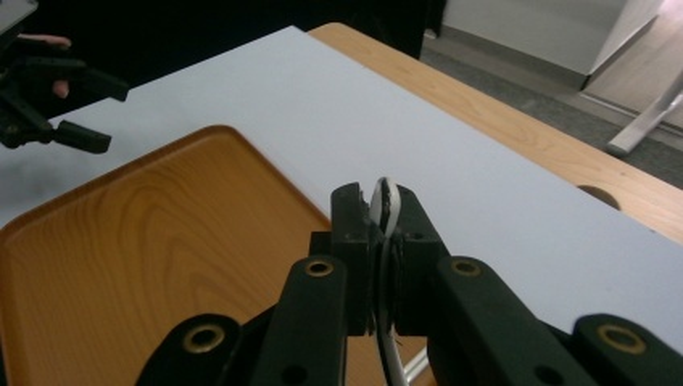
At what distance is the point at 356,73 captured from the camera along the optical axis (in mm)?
521

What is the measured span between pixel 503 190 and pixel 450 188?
0.178 feet

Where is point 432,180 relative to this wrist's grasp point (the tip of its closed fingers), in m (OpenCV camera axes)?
(0.090, -0.019, 0.264)

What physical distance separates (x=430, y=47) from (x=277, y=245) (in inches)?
69.84

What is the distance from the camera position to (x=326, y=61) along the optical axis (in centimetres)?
54.5

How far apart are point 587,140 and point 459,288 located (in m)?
1.556

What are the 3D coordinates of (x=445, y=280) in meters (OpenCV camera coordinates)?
(0.020, 0.017, 0.067)

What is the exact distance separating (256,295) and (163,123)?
29.7 cm

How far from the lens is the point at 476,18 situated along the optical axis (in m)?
1.717

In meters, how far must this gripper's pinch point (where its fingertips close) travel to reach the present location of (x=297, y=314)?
0.058

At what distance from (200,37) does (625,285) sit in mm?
1074

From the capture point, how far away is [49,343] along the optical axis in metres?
0.278

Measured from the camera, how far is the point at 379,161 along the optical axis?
0.399 m

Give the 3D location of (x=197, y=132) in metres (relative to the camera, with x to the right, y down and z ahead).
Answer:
(-0.176, -0.073, 0.428)

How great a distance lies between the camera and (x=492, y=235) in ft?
1.077

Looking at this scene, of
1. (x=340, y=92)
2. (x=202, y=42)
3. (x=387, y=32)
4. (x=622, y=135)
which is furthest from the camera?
(x=387, y=32)

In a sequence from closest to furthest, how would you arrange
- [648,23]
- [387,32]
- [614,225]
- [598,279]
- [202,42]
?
[598,279] < [614,225] < [202,42] < [387,32] < [648,23]

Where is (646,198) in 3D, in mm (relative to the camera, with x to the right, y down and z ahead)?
(327, 7, 371)

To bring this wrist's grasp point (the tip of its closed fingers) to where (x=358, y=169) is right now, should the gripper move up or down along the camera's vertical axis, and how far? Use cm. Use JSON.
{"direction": "up", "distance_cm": 3.2}

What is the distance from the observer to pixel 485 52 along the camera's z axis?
1.743 meters

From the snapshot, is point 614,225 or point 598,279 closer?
point 598,279

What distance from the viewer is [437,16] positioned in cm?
188.8

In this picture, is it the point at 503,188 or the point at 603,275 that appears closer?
the point at 603,275

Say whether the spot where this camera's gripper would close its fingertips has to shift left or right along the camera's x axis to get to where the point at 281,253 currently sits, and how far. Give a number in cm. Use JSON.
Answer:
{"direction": "left", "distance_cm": 6.4}

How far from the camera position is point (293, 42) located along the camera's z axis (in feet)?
1.936

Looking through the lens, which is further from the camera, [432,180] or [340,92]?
[340,92]

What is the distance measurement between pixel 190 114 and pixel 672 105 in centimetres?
173.7
